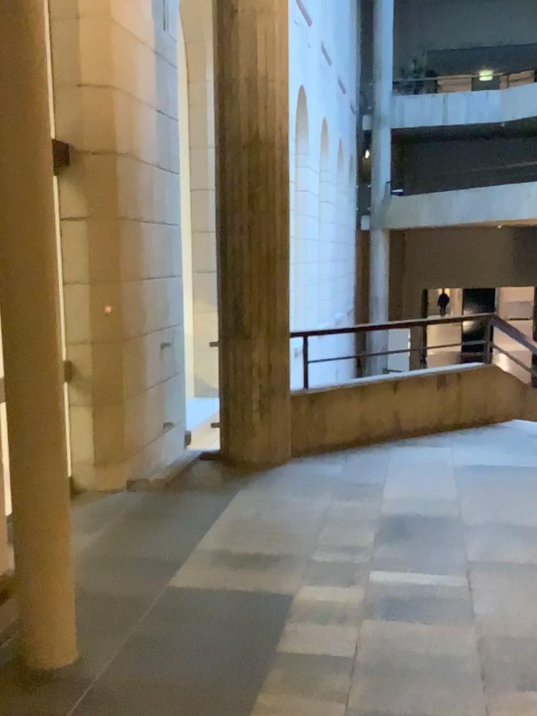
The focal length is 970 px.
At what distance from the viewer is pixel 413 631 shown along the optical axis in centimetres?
383

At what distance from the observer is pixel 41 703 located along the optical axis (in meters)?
3.20

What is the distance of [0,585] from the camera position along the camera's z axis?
419 cm

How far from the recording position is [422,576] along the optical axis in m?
4.47

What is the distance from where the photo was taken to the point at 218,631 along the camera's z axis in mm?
3842

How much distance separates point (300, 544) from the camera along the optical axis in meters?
4.96

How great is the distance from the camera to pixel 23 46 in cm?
328

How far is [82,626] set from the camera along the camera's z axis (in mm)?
3858
